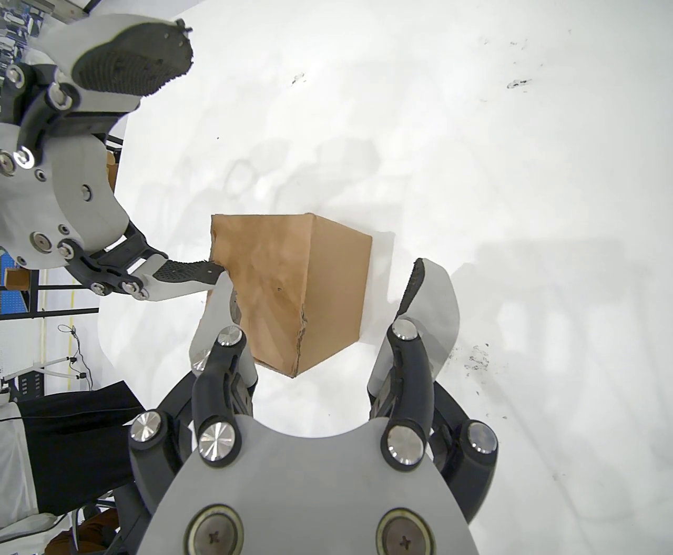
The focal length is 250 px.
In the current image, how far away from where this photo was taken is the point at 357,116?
19.3cm

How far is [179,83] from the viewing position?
0.33 metres

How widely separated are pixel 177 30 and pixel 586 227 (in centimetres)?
21.2

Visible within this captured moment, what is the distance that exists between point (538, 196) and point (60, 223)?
0.25 metres

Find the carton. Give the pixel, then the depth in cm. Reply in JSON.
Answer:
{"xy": [293, 284], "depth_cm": 12.0}

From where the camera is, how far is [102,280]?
0.429 feet

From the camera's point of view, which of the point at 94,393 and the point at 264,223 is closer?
the point at 264,223

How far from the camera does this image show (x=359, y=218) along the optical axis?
0.19m

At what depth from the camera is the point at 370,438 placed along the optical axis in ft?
0.20

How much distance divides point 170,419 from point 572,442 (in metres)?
0.19

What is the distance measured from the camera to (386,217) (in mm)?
181

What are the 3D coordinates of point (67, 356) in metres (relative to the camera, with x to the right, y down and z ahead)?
(-2.251, 0.766, 2.088)

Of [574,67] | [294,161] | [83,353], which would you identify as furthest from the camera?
[83,353]

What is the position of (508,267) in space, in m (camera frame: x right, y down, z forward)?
(0.106, -0.001, 0.141)

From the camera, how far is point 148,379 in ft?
1.20

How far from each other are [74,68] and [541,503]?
0.975 ft

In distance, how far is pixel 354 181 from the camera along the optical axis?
194mm

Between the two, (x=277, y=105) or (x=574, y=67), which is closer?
(x=574, y=67)
